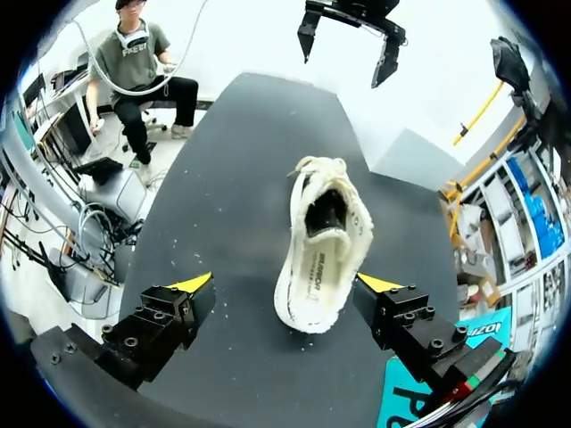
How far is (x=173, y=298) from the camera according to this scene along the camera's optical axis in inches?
2.50

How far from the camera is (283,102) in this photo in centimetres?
45.8

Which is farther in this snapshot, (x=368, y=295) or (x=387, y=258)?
(x=387, y=258)

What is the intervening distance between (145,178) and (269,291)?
127.1cm

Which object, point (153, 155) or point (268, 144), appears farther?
point (153, 155)

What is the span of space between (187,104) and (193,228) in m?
1.201

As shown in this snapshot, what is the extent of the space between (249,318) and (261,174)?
0.226 m

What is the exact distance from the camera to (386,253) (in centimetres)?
29.7

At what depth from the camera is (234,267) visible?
230mm

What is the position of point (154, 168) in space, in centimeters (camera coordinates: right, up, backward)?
(-93.2, 31.2, -106.9)

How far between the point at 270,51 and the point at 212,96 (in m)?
0.705

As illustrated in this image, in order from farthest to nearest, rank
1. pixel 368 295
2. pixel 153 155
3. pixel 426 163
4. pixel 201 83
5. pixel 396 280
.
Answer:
pixel 201 83, pixel 153 155, pixel 426 163, pixel 396 280, pixel 368 295

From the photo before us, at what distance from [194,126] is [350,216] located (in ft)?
4.909

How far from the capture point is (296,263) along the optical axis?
0.190 meters

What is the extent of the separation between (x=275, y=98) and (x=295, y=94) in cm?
8.3

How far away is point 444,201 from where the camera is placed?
1.643 m

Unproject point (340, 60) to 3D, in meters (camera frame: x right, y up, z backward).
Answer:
(0.402, 1.144, -1.033)

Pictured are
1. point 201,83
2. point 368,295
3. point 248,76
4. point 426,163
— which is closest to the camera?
point 368,295

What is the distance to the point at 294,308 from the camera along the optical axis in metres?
0.186

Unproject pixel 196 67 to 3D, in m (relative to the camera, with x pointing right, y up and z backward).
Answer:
(-0.789, 1.271, -1.144)

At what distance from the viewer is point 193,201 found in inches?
10.26

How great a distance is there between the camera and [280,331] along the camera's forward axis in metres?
0.202

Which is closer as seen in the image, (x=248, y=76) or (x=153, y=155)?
(x=248, y=76)
